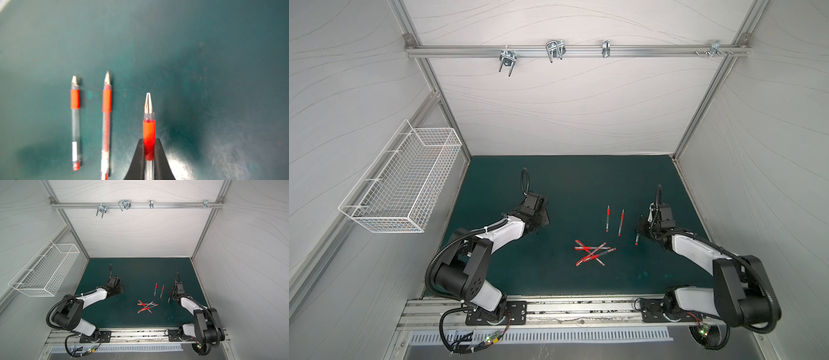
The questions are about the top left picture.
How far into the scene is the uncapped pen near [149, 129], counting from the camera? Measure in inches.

3.2 in

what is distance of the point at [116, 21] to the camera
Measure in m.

0.159 m

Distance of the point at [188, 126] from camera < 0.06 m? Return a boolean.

false

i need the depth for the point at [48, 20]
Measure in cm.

22.6 cm

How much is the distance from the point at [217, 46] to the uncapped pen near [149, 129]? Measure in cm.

10.6 cm

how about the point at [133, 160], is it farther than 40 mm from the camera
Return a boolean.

true

